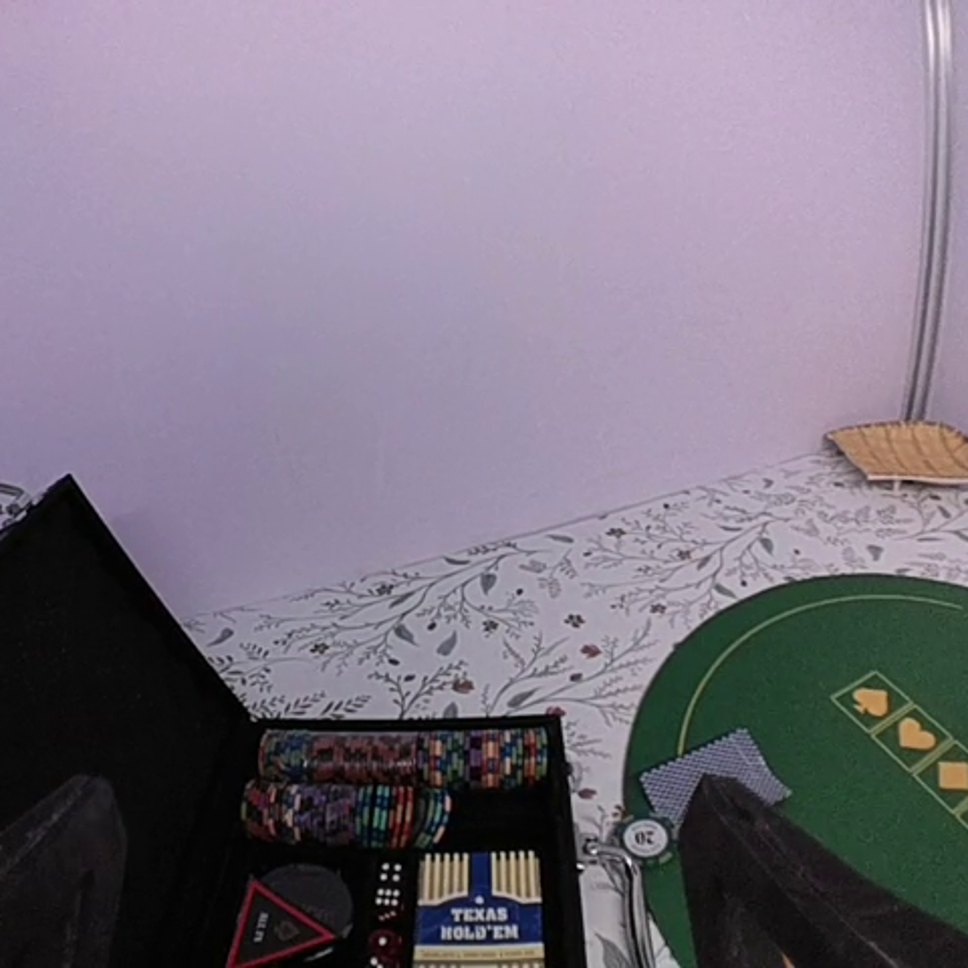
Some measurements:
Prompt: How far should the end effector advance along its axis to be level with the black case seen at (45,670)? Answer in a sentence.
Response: Moving straight along its axis, the tool tip reaches the level of the black case after 16.9cm.

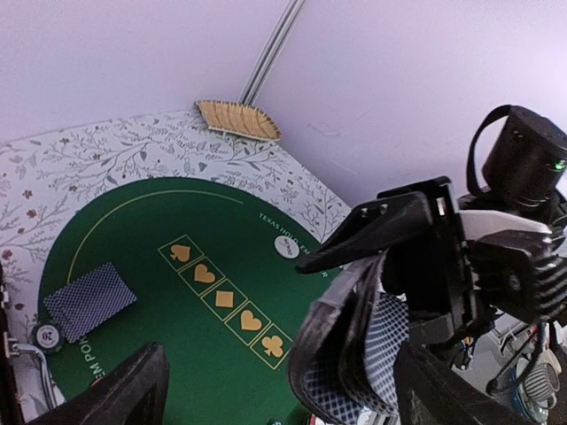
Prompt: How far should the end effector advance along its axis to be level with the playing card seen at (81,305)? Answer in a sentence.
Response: Moving straight along its axis, the tool tip reaches the level of the playing card seen at (81,305) after 14.2cm.

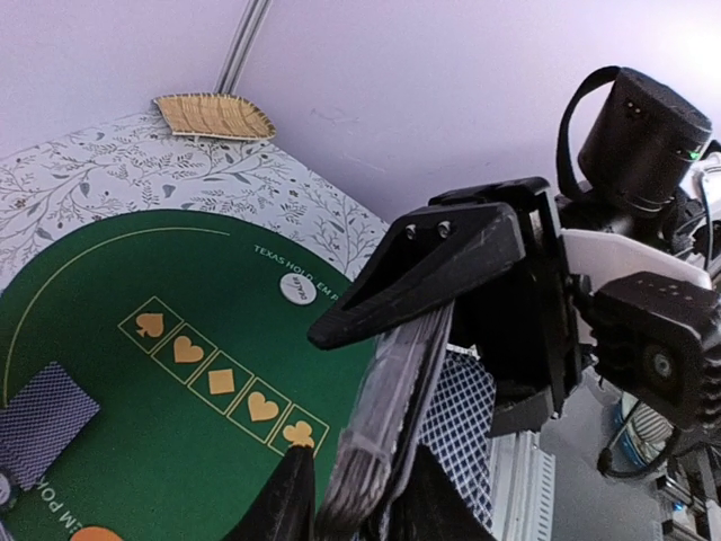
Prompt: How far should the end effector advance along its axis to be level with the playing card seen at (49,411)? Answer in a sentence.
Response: Moving straight along its axis, the tool tip reaches the level of the playing card seen at (49,411) after 8.8cm.

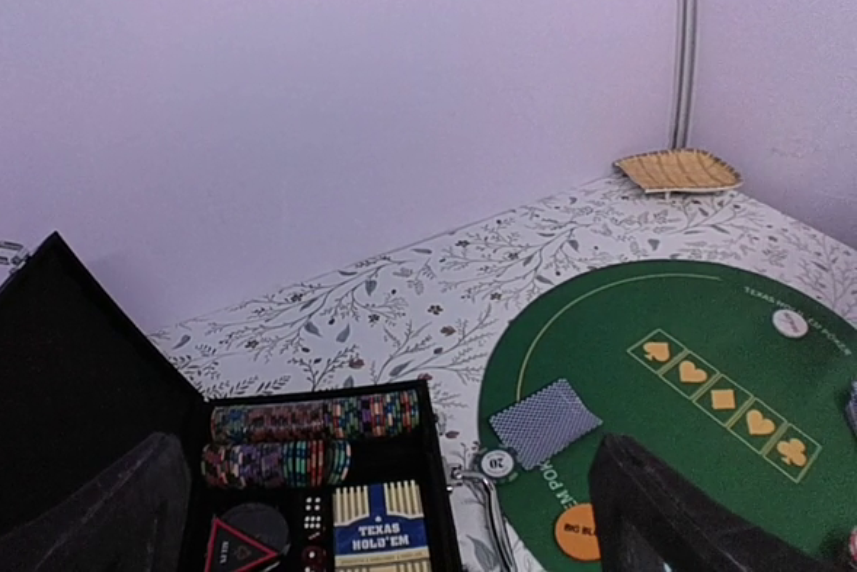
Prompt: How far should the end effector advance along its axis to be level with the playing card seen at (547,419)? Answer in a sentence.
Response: Moving straight along its axis, the tool tip reaches the level of the playing card seen at (547,419) after 21.6cm.

